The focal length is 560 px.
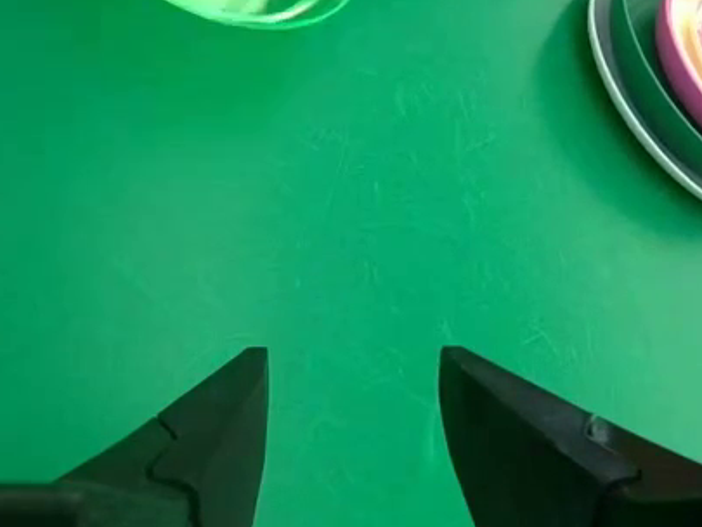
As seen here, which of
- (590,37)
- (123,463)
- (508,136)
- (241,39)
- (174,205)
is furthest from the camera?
(590,37)

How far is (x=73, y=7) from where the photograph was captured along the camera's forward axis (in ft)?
0.933

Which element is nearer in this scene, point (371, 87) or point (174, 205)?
point (174, 205)

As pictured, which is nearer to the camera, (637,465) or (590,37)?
(637,465)

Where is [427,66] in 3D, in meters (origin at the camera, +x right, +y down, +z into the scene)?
(0.049, -0.131, 0.380)

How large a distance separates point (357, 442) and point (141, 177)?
0.542ft

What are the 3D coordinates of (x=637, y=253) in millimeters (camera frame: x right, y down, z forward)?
(193, -6, 399)

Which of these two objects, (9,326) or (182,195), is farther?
(182,195)

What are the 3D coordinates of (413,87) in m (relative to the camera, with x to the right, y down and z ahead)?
(0.039, -0.113, 0.368)

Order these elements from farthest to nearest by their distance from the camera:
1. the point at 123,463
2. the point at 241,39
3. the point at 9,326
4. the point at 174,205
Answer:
1. the point at 241,39
2. the point at 174,205
3. the point at 9,326
4. the point at 123,463

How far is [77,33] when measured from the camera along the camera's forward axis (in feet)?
0.916

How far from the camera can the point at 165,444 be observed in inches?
2.55

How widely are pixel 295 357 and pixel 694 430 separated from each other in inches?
10.25

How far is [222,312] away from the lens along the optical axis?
0.261m

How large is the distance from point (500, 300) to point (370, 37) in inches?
7.36

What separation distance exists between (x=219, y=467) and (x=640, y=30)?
514mm

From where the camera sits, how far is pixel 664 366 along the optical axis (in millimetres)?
371

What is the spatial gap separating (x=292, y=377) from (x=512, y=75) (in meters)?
0.278

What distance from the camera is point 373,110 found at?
0.347 metres

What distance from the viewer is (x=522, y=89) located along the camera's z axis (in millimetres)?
412

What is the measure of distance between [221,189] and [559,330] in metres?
0.214

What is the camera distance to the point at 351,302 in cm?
29.3

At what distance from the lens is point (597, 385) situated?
13.52 inches
